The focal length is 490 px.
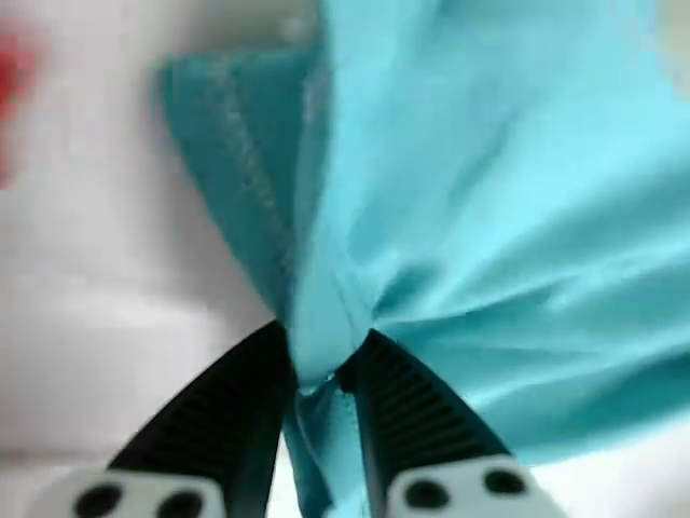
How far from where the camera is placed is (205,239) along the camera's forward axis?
10.8 cm

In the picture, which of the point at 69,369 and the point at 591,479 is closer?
the point at 69,369

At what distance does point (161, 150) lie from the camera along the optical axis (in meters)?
0.094

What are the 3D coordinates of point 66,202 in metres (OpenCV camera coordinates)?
(-0.057, -0.011, 0.099)

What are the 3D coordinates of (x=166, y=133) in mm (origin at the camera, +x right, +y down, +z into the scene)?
(-34, -24, 93)

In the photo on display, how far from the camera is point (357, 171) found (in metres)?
0.112

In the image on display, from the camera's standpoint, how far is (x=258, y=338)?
0.379 ft

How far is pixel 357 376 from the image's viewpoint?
10.6 cm

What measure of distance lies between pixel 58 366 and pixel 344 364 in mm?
76

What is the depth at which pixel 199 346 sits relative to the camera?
0.128m

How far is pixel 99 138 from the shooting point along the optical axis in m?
0.092

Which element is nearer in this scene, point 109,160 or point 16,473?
point 109,160

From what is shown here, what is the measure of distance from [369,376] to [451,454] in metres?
0.026

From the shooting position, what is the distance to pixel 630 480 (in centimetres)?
20.1

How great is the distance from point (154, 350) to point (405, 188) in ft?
0.252

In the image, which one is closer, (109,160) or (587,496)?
(109,160)

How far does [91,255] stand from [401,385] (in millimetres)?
73

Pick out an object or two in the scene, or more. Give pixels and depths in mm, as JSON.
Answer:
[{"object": "teal shirt", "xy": [453, 215], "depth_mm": 118}]
